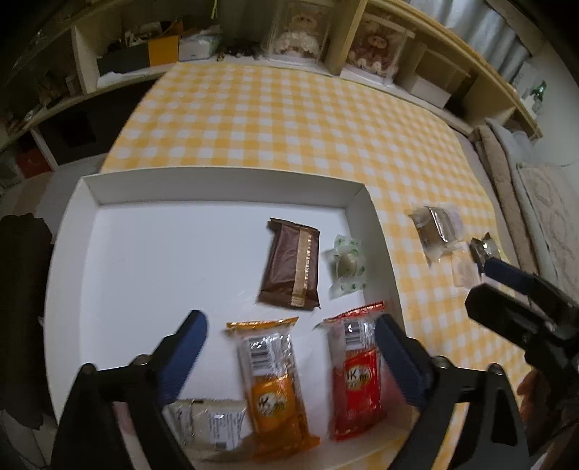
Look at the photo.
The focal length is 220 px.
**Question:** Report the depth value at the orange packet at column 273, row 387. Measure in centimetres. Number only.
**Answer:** 14.5

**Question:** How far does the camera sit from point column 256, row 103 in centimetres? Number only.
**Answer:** 31.6

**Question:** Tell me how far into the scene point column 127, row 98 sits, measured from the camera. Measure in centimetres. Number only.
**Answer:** 38.6

